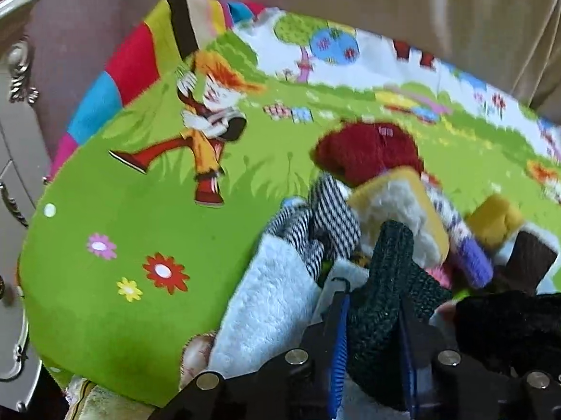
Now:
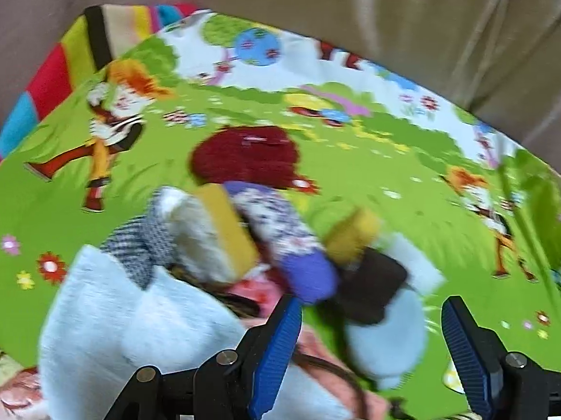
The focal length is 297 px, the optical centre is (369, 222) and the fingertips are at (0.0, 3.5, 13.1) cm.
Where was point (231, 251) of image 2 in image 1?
[435, 235]
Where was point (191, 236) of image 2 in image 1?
[399, 220]
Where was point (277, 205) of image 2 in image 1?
[442, 193]
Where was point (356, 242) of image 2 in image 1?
[507, 227]
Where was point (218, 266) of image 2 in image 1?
[424, 251]
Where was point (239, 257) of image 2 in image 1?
[440, 241]
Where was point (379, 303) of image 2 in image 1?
[535, 282]
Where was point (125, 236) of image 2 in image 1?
[297, 226]
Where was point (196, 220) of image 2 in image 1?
[408, 203]
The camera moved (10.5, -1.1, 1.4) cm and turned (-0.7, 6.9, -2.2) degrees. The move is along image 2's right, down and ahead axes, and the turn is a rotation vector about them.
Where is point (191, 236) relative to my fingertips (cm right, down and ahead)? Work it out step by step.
Match in image 1: (399, 220)
Lens distortion: too large to triangulate
Estimated depth ≈ 15.8 cm
Right of the camera ≈ -10.9 cm
Down from the camera ≈ 0.9 cm
From the fingertips = (right, down, depth) − fingertips = (-10.9, 0.9, 15.8) − (0.0, 3.5, 13.1) = (-10.9, -2.6, 2.7) cm
Between the fingers? no
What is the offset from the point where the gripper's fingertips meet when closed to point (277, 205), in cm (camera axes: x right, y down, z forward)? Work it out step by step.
Match in image 1: (442, 193)
Lens distortion: small
Corrected for the turn = (442, 193) rotated by (0.7, -6.9, 2.2) degrees = (406, 192)
Parallax in x = 406 − 277 = 129 px
Pixels from centre = 406 − 369 = 37 px
Depth = (focal length × move right − pixels from centre × move ahead) / parallax = (297 × 10.5 − 37 × 1.4) / 129 = (3118.5 − 51.8) / 129 = 3066.7 / 129 = 23.8 cm
Right of the camera ≈ -7.6 cm
Down from the camera ≈ -1.4 cm
From the fingertips = (right, down, depth) − fingertips = (-7.6, -1.4, 23.8) − (0.0, 3.5, 13.1) = (-7.6, -4.9, 10.7) cm
Between the fingers? no
